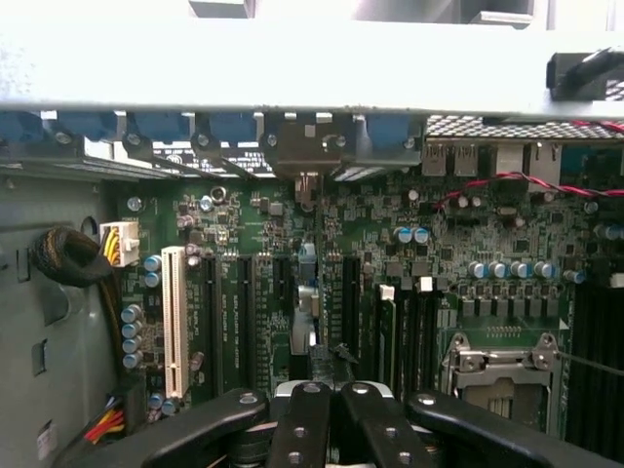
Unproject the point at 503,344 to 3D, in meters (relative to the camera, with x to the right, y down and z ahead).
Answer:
(0.119, 0.065, 0.235)

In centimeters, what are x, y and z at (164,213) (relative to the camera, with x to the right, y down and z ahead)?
(-8.5, -1.5, 22.2)

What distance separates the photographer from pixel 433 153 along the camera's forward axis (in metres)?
0.208

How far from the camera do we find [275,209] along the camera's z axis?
22.4 cm

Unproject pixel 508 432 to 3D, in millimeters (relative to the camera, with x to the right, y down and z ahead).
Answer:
(44, 44, 85)

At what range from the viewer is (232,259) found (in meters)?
0.226

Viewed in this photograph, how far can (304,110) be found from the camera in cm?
7.5

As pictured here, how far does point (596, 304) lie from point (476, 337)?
2.99 inches

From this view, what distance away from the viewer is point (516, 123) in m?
0.098

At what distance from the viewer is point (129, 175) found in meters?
0.185

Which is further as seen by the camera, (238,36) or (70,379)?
(70,379)

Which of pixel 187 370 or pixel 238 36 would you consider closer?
pixel 238 36

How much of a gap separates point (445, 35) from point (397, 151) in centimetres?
4.4

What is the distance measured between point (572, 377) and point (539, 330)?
0.039 m

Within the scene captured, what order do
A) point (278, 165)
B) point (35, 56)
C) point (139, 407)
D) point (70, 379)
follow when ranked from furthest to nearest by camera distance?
point (139, 407)
point (70, 379)
point (278, 165)
point (35, 56)

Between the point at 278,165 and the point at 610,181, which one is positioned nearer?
the point at 278,165

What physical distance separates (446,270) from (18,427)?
222 mm

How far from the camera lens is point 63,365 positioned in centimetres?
18.4

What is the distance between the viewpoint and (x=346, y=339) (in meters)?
0.229

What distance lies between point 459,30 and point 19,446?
0.692ft

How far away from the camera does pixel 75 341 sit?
0.194m

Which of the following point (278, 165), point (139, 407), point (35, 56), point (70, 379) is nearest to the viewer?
point (35, 56)

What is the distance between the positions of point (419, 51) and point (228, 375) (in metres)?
0.210
